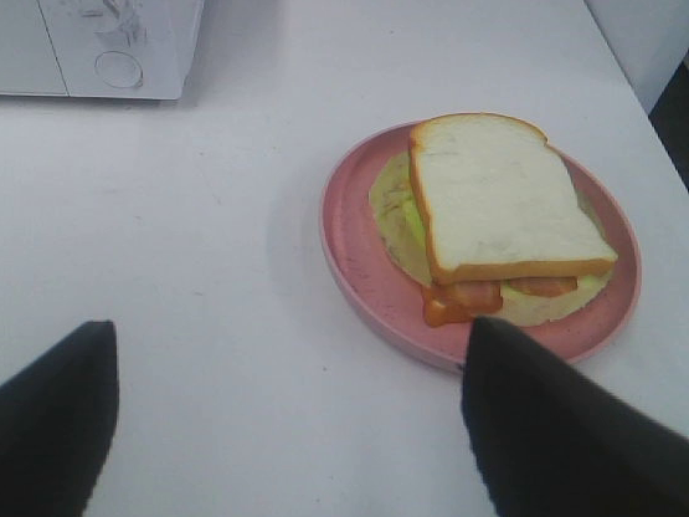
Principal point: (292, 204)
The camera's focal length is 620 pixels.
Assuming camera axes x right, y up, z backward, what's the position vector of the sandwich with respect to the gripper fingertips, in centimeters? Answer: (12.1, 2.0, -27.1)
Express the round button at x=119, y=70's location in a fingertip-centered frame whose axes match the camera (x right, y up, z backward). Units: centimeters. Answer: (-13.6, 13.6, -37.4)
